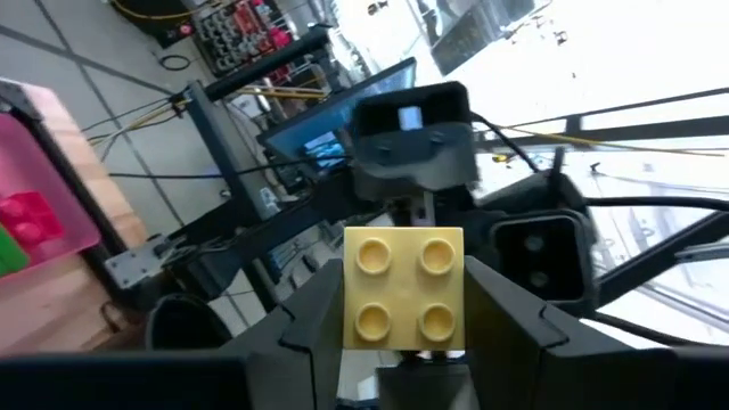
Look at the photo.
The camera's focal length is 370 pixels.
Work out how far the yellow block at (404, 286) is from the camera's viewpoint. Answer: 9.6 centimeters
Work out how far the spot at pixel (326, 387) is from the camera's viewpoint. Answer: 7.4 centimeters
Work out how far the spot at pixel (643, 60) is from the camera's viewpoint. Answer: 181.4 centimeters
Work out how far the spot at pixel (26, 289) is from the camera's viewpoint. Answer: 42.7 centimeters
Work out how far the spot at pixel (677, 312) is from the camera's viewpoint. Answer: 217.5 centimeters
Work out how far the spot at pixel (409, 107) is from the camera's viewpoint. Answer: 18.8 centimeters
